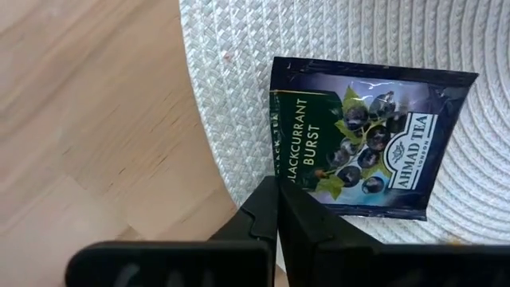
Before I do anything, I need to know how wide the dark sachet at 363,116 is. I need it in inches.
2.8 in
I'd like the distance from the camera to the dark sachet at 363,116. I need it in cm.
9.7 cm
